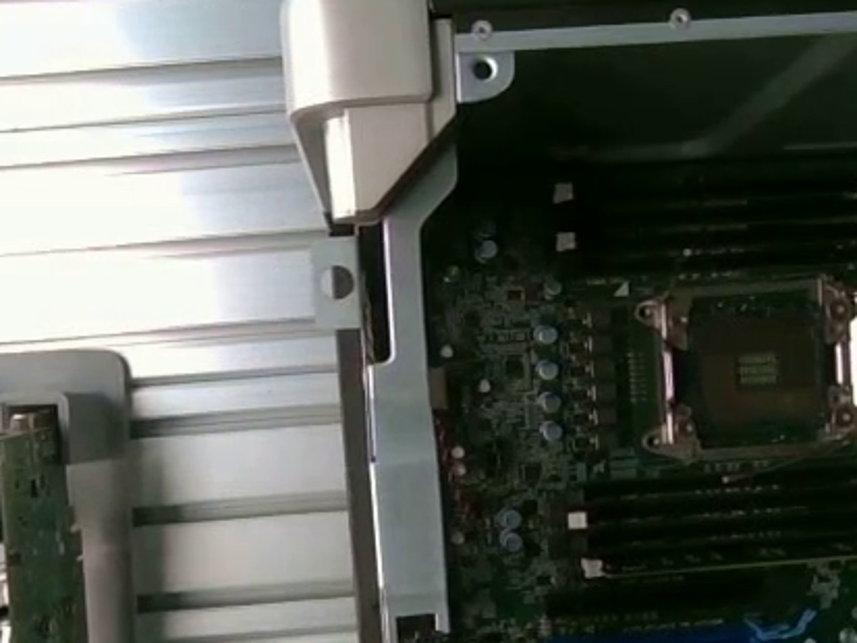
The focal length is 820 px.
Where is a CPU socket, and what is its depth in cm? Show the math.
Position in the image: (754, 355)
Opposite edges: (661, 375), (847, 364)
Size in the image = √((847 − 661)² + (375 − 364)²) = 186 px
Real size ≈ 8.2 cm
Distance = focal length × real size ÷ size in the image = 820 × 8.2 ÷ 186 = 36.2 cm
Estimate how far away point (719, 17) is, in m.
0.204
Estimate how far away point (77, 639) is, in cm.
34.0
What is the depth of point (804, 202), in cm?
35.1
